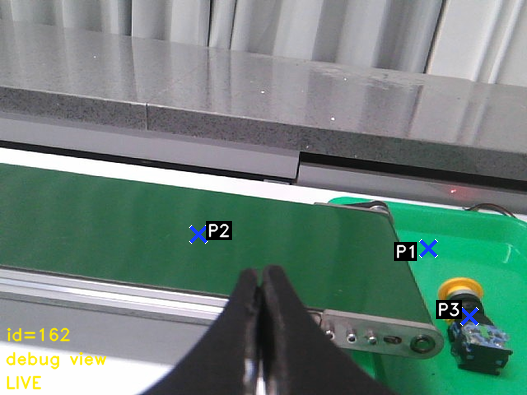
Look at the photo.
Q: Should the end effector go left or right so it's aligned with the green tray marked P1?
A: right
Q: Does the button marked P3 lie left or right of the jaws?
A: right
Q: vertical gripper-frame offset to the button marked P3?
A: down: 149 mm
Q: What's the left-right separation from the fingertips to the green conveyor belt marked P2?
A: left: 56 mm
